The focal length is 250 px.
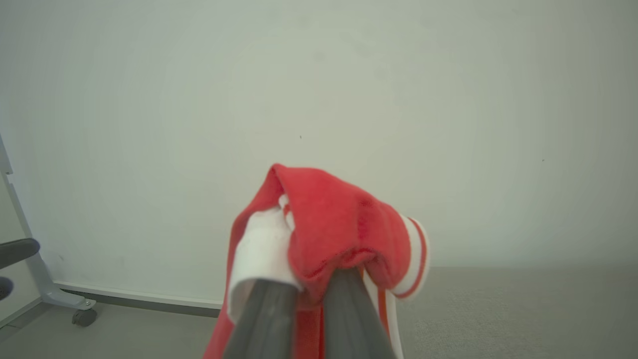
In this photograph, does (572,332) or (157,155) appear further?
(157,155)

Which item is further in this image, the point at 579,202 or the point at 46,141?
the point at 46,141

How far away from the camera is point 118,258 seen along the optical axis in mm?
720

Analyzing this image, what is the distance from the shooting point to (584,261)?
608 mm

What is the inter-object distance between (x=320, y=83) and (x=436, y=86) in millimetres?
261

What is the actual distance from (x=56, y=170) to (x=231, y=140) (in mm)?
563

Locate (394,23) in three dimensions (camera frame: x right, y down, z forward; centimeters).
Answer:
(16.0, -36.2, 51.6)

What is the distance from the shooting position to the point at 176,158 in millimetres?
698

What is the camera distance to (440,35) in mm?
512

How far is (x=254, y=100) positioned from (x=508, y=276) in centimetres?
67.8

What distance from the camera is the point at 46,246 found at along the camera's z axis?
88.0cm

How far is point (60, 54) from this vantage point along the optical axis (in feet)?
2.10

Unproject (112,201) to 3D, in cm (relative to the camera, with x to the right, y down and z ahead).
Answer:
(-62.6, 2.3, 72.8)

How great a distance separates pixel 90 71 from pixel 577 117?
3.977 ft

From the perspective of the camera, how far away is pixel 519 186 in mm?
583

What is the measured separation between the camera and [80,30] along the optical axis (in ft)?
1.99

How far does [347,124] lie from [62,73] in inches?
32.16

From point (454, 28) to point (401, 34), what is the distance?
107 mm

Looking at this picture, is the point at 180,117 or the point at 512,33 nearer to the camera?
the point at 512,33

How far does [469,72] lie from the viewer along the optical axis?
20.70 inches

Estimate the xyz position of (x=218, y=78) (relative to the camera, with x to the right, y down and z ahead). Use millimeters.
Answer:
(-249, -285, 602)

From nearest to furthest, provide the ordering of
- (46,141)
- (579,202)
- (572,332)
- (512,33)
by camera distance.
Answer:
(572,332) < (512,33) < (579,202) < (46,141)

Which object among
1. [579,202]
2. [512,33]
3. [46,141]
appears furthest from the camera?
[46,141]
